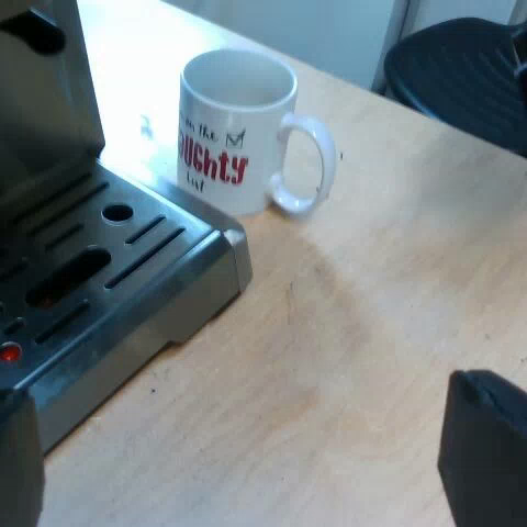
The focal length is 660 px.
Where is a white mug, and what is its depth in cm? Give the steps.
Position in the image: (238, 126)
Edges: (256, 51), (256, 211)
Size in pixels = 211 - 51 = 160 px
Actual size: about 11.4 cm
Distance = focal length * actual size / size in pixels = 660 * 11.4 / 160 = 47.0 cm
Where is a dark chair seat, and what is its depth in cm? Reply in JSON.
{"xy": [474, 78], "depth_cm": 103.2}
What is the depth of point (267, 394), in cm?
38.7
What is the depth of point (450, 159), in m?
0.567
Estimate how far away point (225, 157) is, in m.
0.450
